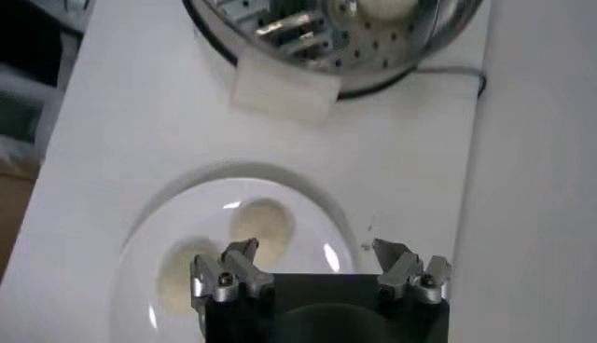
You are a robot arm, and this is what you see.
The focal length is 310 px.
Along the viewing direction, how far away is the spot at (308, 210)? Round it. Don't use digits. Forty-two centimetres
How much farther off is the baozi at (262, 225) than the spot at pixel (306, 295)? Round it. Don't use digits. Twenty-six centimetres
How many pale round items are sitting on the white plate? There are two pale round items on the plate.
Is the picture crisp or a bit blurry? The picture is a bit blurry.
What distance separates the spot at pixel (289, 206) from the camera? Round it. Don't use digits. Forty-one centimetres
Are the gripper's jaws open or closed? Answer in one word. Open
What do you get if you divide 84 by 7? Dividing 84 by 7 gives 12.
